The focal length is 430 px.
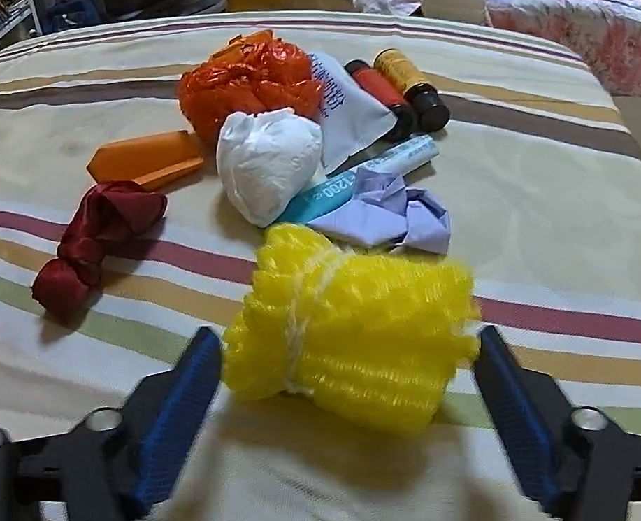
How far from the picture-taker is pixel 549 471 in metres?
0.06

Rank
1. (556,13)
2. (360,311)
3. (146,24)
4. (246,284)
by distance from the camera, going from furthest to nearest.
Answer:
(556,13), (146,24), (246,284), (360,311)

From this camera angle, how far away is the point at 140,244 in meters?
0.19

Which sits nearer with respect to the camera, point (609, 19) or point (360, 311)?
point (360, 311)

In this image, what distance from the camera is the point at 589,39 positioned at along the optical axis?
0.59 m

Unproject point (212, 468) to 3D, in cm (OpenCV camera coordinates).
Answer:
(-3.5, 6.7, 12.5)

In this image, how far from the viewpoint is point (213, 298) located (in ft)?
0.55

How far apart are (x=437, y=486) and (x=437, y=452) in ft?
0.04

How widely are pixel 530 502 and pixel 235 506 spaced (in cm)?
9.2

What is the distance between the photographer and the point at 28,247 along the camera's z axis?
191 millimetres

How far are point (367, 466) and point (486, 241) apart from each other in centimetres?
11.0

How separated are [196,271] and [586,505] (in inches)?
6.37

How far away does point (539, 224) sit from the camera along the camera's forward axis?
0.19 meters

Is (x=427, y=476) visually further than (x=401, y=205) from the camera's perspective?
No

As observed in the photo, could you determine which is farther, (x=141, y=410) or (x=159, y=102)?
(x=159, y=102)

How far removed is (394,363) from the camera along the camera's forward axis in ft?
0.35

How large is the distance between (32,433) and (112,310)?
0.06 m

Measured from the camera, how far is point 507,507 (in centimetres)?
11.0

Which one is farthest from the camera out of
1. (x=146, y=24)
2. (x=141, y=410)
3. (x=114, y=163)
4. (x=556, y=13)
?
(x=556, y=13)

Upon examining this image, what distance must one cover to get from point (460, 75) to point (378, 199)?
173 millimetres

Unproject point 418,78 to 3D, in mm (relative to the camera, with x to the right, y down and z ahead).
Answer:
(57, -107, 235)

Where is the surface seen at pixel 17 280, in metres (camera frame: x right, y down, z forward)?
(-0.151, 0.013, 0.176)

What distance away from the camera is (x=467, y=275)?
0.11 metres
